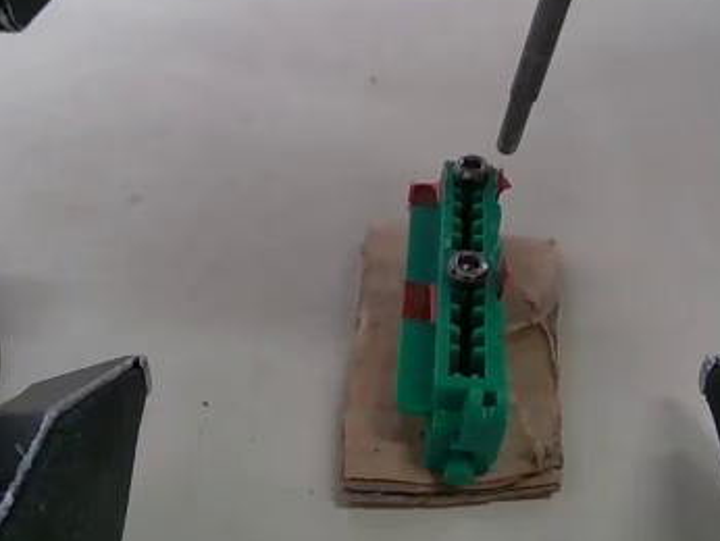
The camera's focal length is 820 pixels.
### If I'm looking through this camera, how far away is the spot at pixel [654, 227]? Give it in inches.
5.4 in

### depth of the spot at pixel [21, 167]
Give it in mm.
151 mm

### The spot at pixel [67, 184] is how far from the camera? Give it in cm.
14.7 cm

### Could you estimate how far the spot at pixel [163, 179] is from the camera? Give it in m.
0.148 m

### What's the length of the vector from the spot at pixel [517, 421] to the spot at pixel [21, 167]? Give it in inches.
4.0 in

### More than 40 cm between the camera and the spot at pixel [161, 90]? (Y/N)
N

